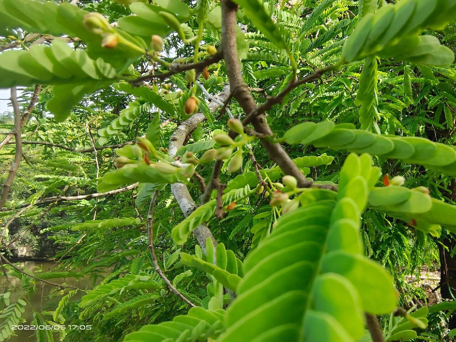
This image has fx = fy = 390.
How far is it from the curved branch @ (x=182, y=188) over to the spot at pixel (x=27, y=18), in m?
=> 0.272 m
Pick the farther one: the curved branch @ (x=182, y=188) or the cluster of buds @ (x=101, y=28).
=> It would be the curved branch.
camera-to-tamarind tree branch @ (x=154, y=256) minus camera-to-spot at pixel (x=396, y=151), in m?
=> It's 0.244 m farther away.
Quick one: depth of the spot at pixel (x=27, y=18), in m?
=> 0.199 m.
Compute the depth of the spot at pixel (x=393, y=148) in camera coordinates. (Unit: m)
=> Somewhere near 0.202 m.
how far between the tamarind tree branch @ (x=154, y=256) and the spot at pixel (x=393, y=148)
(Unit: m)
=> They're about 0.316 m apart.
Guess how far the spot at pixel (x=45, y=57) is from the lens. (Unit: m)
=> Approximately 0.194 m.
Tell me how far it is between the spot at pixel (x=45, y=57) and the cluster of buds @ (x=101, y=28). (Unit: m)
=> Just about 0.031 m.
